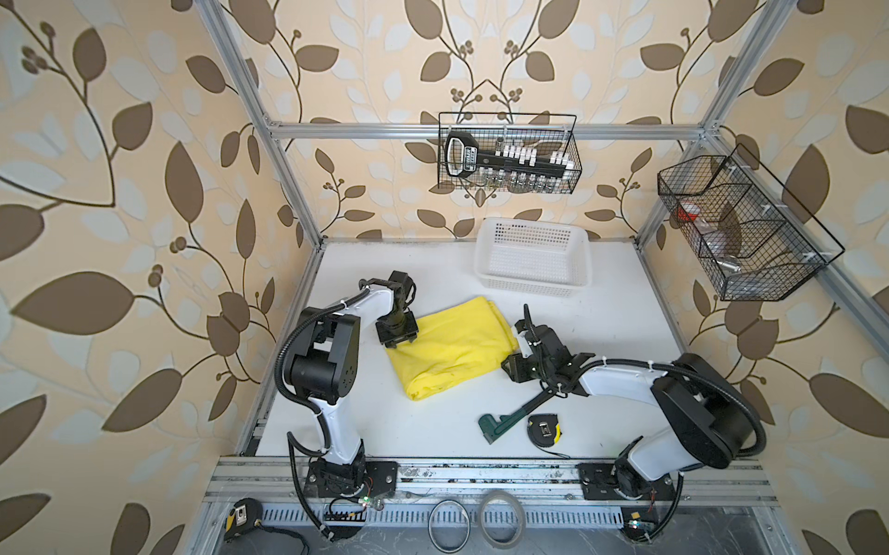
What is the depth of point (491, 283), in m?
1.046
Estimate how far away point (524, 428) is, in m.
0.827
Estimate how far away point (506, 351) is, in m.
0.923
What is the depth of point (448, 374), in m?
0.856
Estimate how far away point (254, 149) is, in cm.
92.7
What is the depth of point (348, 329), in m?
0.518
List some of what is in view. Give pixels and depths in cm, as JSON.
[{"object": "white plastic basket", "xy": [522, 255], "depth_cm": 118.3}]
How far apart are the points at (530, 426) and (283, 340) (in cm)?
75.7
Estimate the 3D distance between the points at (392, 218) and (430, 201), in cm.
15.5
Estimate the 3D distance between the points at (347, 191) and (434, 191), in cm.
28.1
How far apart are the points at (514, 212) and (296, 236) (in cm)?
74.9
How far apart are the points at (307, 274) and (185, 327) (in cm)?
52.7
